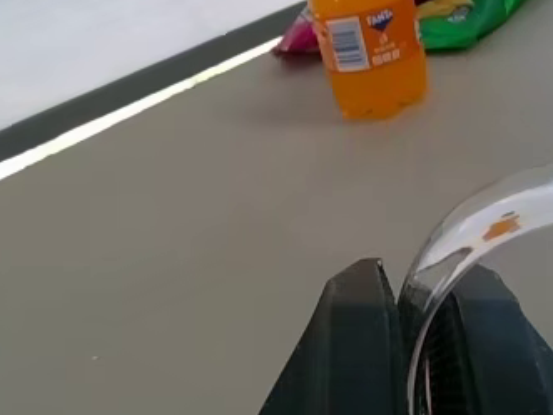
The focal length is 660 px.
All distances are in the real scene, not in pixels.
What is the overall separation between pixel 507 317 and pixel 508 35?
0.46 metres

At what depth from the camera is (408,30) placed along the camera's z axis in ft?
1.29

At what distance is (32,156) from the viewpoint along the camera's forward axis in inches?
27.03

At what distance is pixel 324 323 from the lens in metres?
0.07

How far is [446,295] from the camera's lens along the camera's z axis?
7.6 cm

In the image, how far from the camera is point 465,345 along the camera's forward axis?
0.07 meters

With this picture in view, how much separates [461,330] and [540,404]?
1.2 cm

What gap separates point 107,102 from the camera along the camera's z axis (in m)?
0.72

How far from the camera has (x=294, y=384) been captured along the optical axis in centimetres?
6.9

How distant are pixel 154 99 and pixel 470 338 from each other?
709 millimetres

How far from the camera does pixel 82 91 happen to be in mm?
709

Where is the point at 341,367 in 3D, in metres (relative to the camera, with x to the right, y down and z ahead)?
(0.007, 0.016, 0.067)

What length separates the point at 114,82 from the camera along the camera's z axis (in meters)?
0.72

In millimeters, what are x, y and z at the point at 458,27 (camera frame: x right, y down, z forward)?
(134, -131, 476)

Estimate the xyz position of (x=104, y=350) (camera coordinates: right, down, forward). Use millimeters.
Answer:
(-68, 57, 267)
